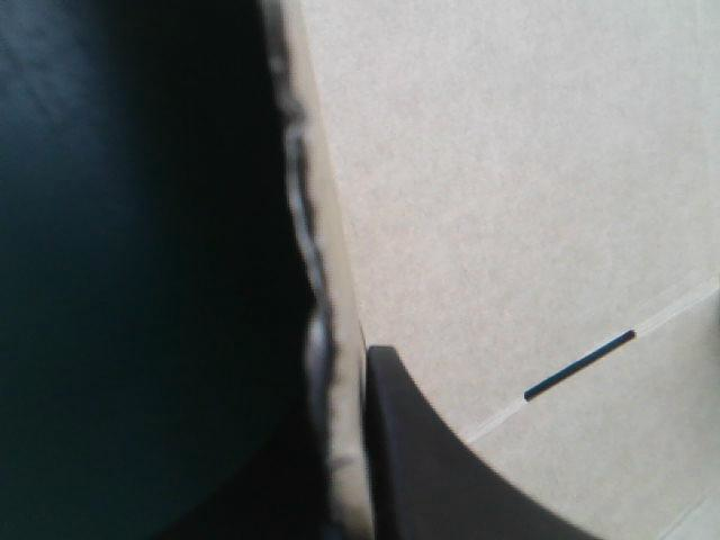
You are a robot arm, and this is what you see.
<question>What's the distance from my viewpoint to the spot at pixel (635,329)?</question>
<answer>The camera is 23.0 cm from the spot at pixel (635,329).</answer>
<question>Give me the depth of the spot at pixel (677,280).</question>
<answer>23.7 cm.</answer>
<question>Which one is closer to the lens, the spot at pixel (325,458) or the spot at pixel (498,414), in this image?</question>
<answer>The spot at pixel (325,458) sits closer.</answer>
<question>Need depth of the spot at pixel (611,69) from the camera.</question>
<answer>20.1 cm.</answer>
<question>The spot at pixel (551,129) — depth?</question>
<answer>Estimated at 19.3 cm.</answer>
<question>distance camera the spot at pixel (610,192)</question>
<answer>Close to 21.1 cm.</answer>
